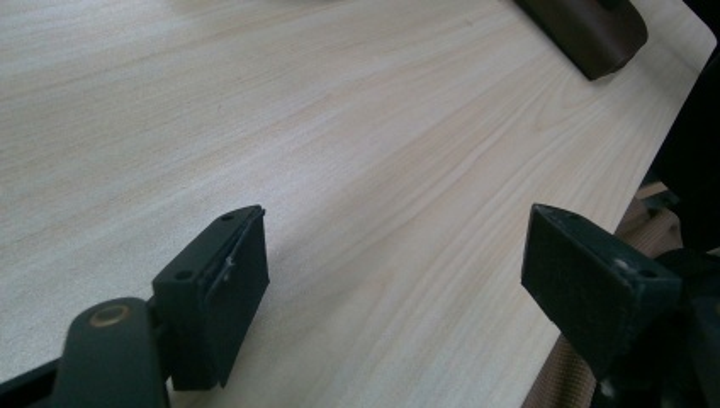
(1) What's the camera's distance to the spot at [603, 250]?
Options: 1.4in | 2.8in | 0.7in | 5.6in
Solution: 2.8in
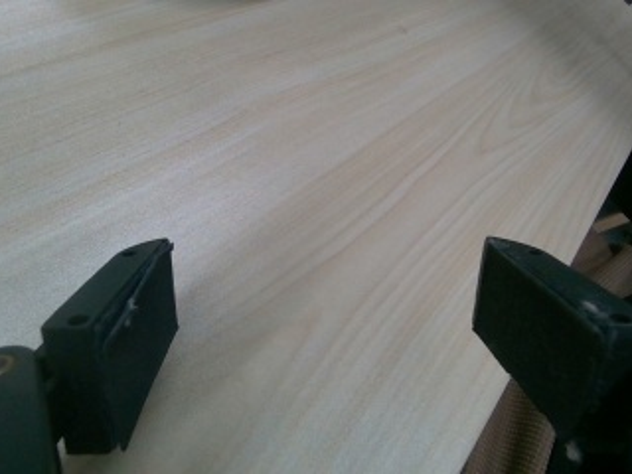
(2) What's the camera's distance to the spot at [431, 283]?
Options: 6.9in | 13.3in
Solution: 6.9in
